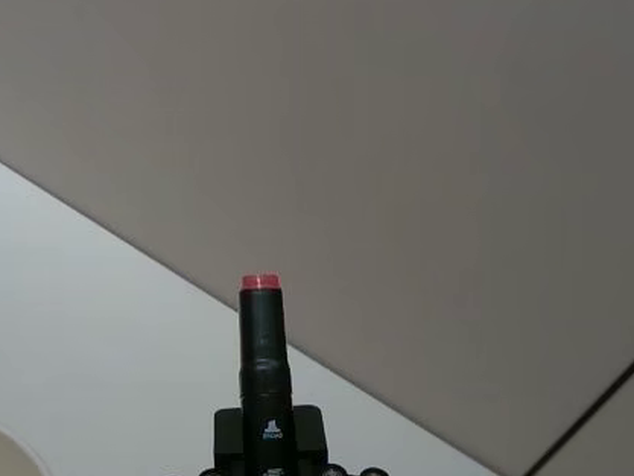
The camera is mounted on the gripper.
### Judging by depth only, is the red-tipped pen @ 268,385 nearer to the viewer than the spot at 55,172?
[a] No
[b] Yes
b

